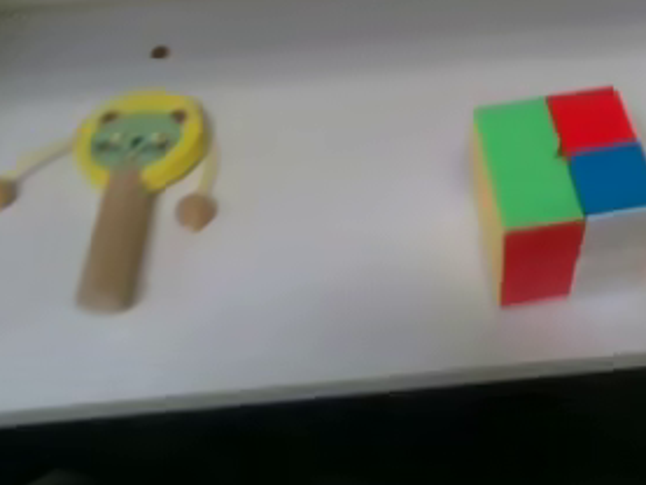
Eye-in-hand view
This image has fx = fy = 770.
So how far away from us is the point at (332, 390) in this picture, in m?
It's roughly 0.265 metres from the lens.
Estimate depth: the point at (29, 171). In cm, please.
About 33.5 centimetres from the camera.
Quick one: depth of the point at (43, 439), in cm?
Roughly 36.3 centimetres from the viewpoint.
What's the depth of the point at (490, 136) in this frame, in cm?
24.4 centimetres.
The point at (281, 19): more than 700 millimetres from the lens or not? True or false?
False
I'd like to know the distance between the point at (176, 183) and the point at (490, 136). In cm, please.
~13.5 centimetres
